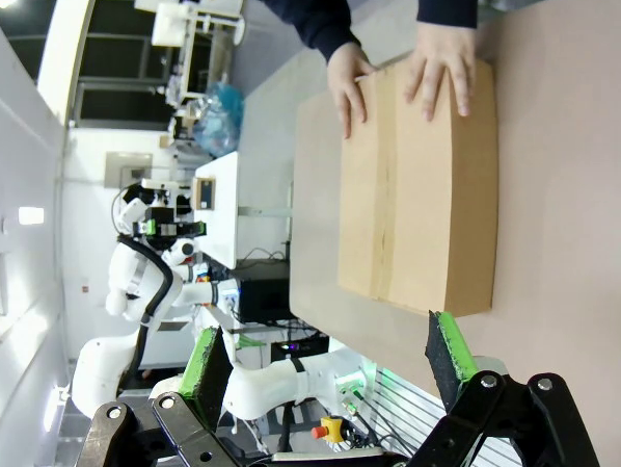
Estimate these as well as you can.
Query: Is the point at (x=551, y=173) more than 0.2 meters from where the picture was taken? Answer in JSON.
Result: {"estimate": true}
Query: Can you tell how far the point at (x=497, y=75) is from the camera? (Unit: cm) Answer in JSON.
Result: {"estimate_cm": 45.7}
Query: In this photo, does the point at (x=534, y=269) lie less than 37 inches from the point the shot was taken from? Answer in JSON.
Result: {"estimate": true}
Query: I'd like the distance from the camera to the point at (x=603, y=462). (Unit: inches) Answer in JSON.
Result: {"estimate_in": 11.4}
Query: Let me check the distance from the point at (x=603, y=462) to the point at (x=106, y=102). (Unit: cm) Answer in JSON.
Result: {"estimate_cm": 560.8}
